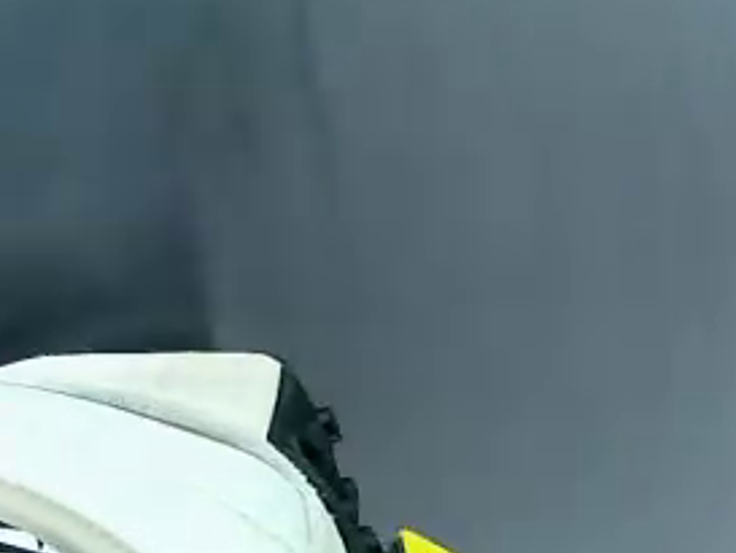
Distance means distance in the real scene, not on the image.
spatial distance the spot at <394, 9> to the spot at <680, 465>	465 mm
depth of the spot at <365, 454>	406 mm
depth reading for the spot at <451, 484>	414 mm
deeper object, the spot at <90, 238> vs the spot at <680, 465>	the spot at <680, 465>
